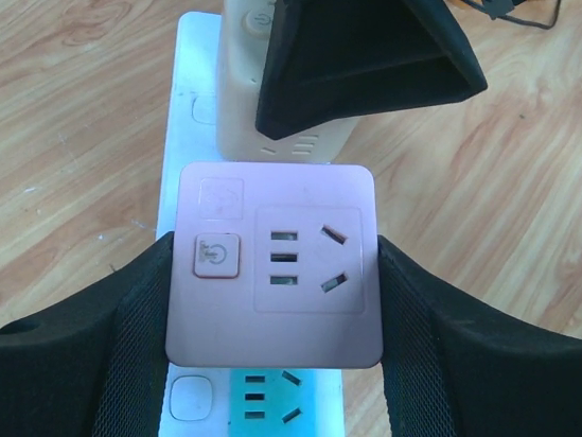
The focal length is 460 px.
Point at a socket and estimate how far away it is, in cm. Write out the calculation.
Pixel: (275, 309)
Endpoints: (274, 163), (274, 367)
Span in pixels = 367 - 163 = 204 px
Actual span ≈ 5.6 cm
Distance = focal length × actual span / span in pixels = 460 × 5.6 / 204 = 12.6 cm
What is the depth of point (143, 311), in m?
0.101
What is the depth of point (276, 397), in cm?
17.2
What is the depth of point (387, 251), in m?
0.128
